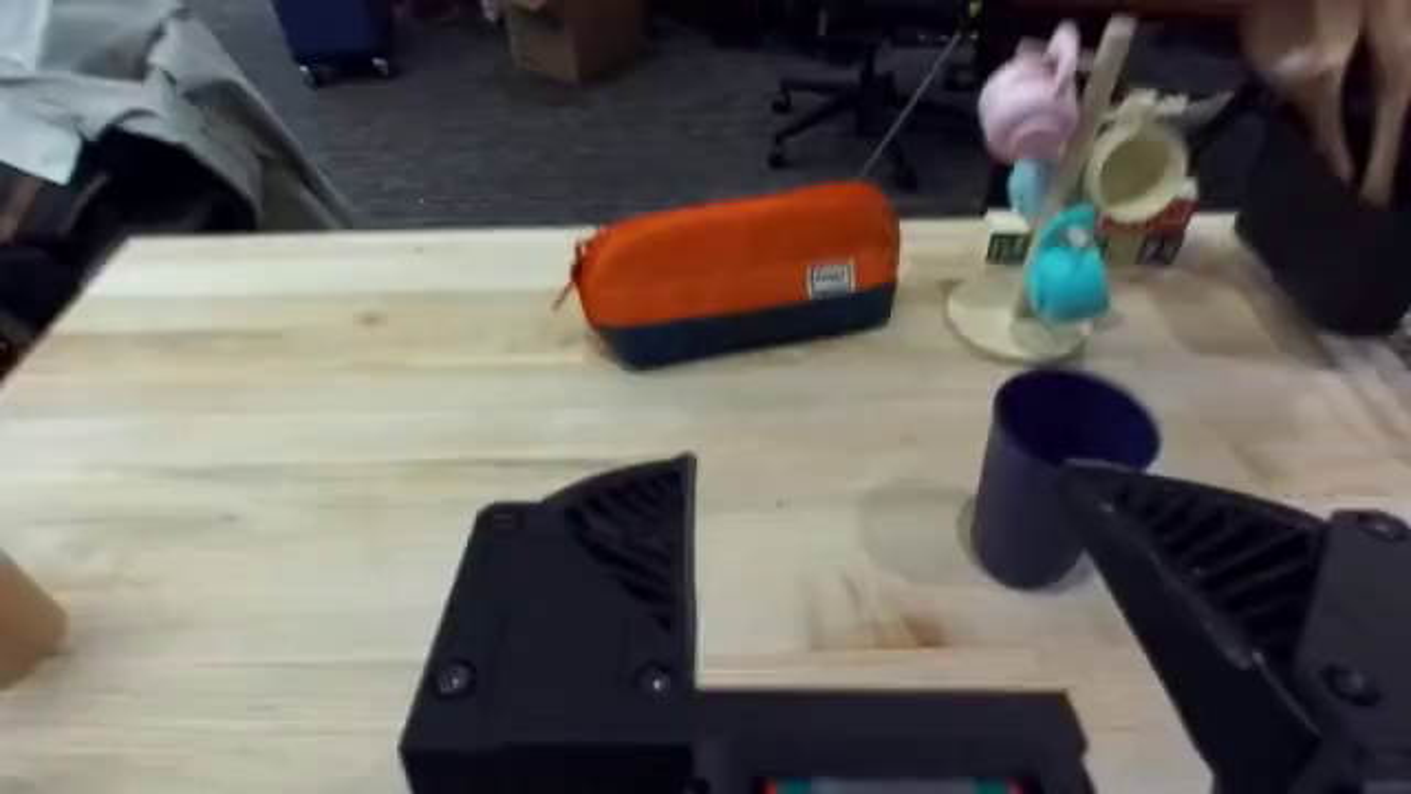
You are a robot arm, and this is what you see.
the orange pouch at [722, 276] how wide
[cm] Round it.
About 10 centimetres.
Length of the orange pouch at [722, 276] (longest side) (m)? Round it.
About 0.23 metres.
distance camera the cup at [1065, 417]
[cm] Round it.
About 42 centimetres.
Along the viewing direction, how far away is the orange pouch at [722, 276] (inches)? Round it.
About 22 inches.
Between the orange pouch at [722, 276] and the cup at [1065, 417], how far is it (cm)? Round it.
About 24 centimetres.
